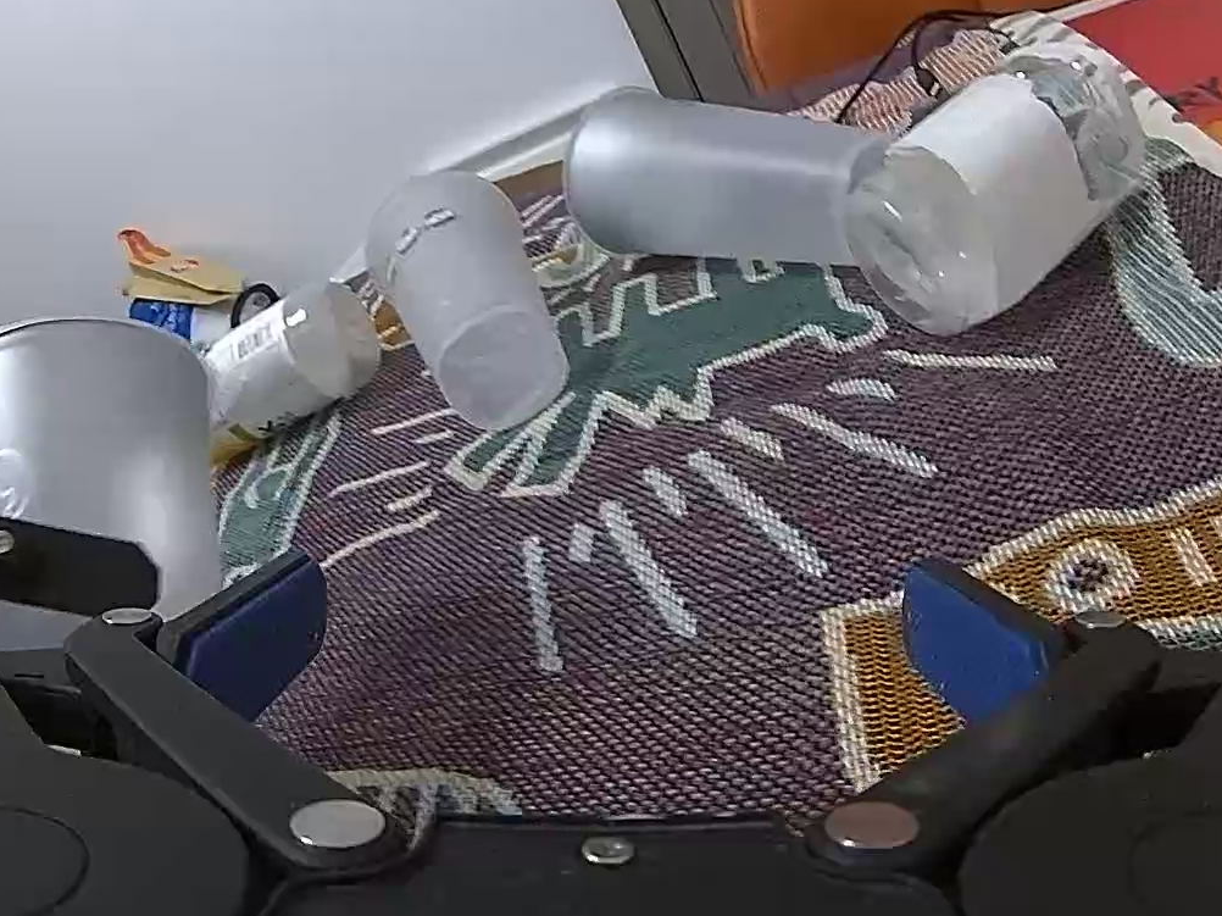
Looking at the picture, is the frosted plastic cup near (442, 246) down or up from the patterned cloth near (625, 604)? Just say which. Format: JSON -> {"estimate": "up"}
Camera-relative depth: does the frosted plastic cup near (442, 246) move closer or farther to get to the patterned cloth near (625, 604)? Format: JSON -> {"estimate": "closer"}
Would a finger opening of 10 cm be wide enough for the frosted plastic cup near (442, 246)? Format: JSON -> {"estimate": true}
